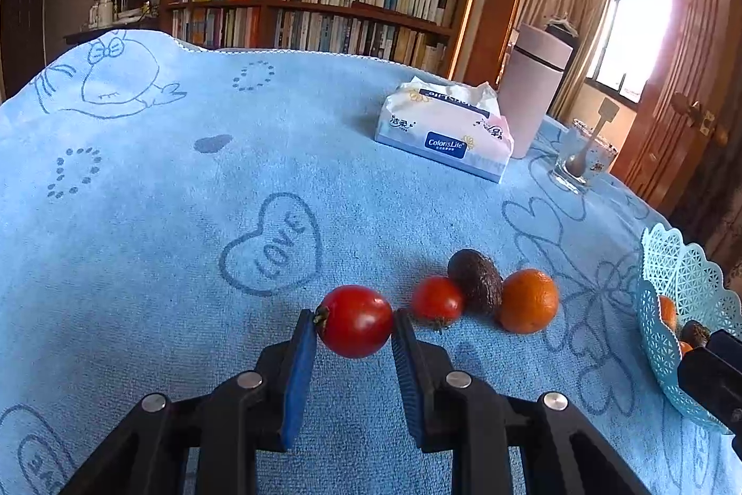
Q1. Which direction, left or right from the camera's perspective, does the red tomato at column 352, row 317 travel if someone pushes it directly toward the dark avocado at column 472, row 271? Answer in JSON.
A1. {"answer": "right"}

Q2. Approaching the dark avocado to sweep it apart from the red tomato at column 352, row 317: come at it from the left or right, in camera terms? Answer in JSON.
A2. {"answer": "left"}

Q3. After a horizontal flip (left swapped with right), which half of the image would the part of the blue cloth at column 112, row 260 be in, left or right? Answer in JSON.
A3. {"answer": "right"}

